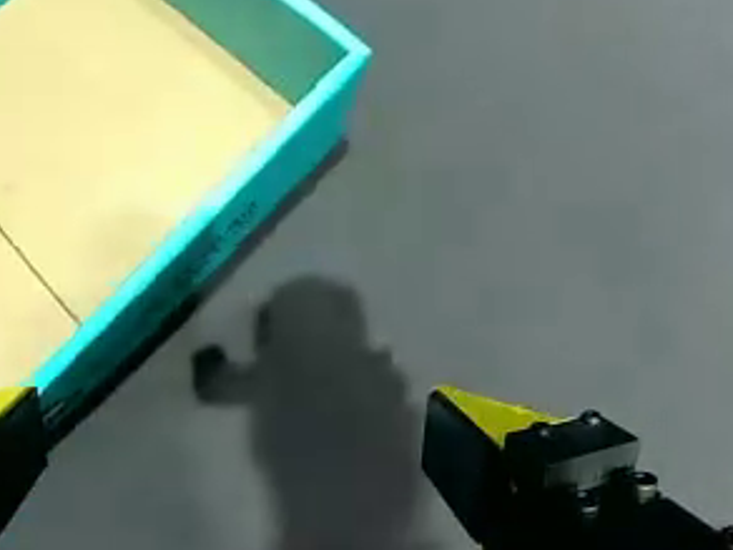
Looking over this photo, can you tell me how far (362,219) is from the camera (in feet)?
1.197

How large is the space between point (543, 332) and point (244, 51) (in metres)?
0.292

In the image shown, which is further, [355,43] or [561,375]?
[561,375]

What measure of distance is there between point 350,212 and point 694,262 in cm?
31.3

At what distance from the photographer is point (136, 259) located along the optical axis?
1.088ft

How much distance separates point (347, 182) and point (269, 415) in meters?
0.169

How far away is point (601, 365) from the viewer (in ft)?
1.286

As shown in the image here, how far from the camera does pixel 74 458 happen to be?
32.8 centimetres

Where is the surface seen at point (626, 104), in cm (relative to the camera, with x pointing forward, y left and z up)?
(40.4, -23.1, 13.5)

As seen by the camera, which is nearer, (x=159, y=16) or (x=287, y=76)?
(x=287, y=76)

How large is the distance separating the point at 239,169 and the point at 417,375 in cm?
21.3

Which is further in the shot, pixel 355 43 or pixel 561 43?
pixel 561 43

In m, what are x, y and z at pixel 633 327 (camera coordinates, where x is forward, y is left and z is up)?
(0.397, -0.221, -0.049)

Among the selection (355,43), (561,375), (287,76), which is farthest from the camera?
(561,375)

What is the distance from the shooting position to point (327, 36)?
0.224 metres

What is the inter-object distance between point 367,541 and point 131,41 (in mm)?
409

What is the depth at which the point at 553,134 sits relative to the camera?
391mm

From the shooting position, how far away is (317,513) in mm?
356

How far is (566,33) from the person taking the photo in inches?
15.62

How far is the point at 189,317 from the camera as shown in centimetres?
34.5

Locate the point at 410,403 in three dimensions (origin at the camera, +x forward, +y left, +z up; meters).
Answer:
(0.367, -0.033, -0.090)

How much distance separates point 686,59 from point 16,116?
59.3 cm

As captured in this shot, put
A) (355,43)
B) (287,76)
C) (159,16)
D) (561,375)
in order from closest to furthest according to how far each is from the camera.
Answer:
(355,43) → (287,76) → (159,16) → (561,375)
